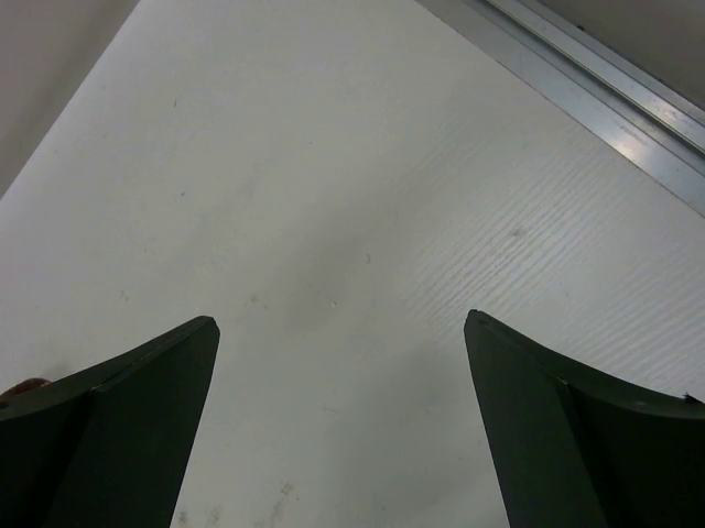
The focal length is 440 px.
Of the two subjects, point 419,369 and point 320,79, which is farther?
point 320,79

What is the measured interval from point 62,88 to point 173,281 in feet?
0.921

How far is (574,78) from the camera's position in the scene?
248mm

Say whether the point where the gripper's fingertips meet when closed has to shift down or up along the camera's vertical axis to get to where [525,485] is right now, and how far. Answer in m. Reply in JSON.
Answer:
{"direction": "down", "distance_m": 0.029}

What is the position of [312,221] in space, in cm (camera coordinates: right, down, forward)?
(-2.9, -3.2, 30.3)

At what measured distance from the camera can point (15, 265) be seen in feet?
1.513

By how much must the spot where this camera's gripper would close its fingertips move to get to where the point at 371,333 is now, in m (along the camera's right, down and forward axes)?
(0.016, 0.022, 0.123)

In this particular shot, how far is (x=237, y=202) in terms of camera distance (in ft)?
1.102

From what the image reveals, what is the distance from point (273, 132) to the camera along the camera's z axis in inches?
13.02

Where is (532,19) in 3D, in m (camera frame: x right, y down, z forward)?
(0.111, -0.155, 0.267)

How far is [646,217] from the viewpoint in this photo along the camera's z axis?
217mm

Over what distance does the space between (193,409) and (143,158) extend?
334 millimetres

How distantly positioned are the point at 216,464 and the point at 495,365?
0.869ft

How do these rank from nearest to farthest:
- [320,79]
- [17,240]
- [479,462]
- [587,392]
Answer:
[587,392] → [479,462] → [320,79] → [17,240]

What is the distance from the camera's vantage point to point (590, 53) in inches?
9.75

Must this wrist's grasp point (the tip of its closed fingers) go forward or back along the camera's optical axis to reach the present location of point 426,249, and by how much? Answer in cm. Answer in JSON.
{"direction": "forward", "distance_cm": 11.6}

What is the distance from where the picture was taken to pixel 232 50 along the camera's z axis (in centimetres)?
36.3

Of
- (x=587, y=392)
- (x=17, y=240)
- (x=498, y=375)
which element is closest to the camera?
(x=587, y=392)

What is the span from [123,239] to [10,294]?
0.183 meters

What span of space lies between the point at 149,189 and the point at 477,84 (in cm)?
28.8

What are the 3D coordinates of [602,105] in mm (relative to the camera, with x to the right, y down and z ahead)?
(137, -90, 237)

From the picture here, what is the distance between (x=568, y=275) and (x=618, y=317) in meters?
0.031

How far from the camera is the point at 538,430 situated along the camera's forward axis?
3.49 inches

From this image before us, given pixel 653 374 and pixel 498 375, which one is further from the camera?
pixel 653 374

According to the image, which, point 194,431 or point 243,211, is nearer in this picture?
point 194,431

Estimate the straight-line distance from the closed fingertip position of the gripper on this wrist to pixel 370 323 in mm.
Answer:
126

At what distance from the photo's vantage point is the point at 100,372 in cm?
9.4
